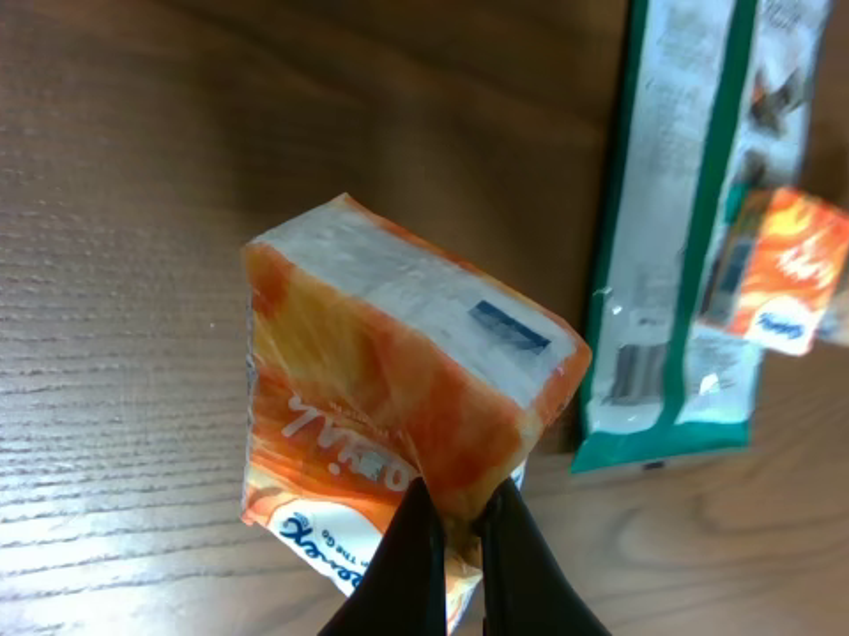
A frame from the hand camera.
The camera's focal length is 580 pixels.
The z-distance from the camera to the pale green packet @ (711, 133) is 274 mm.
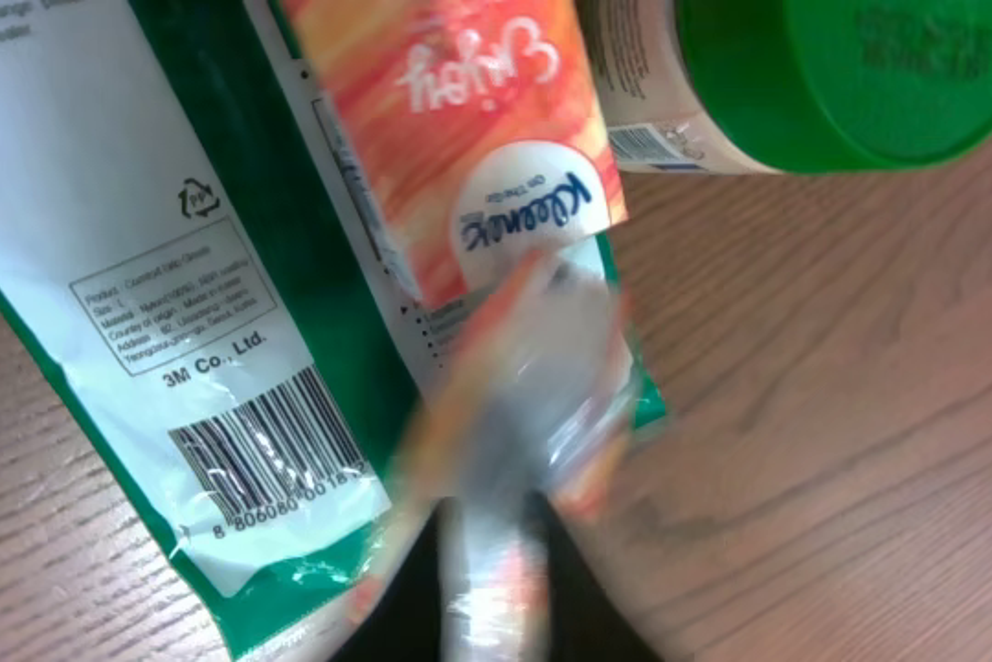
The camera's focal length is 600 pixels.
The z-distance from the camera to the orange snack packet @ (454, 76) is 110 mm.
